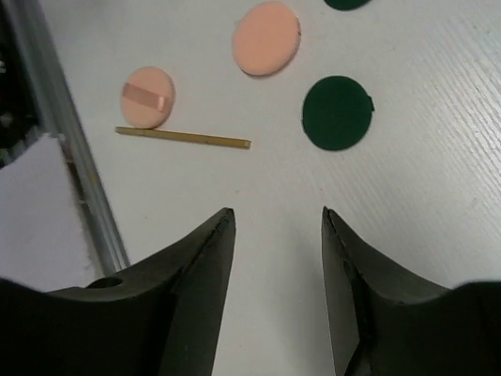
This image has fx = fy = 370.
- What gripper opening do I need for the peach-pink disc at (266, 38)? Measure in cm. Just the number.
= 6.0
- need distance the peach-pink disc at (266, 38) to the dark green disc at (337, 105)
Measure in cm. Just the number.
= 8.4
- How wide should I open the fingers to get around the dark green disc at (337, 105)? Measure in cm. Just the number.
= 5.1
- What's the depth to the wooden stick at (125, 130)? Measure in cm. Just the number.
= 35.6
